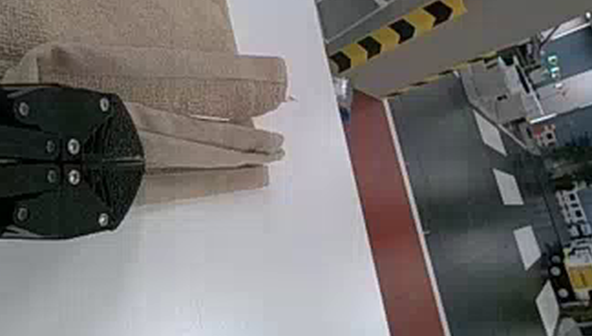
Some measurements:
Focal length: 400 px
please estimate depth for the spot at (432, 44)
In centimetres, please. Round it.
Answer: 224 centimetres
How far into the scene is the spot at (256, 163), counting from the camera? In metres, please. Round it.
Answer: 0.30 metres
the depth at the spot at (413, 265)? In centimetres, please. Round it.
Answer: 260 centimetres
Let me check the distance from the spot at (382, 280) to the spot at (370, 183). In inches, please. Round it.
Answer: 22 inches
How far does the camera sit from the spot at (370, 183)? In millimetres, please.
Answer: 2425 millimetres
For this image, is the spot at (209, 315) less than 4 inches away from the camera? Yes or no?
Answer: no
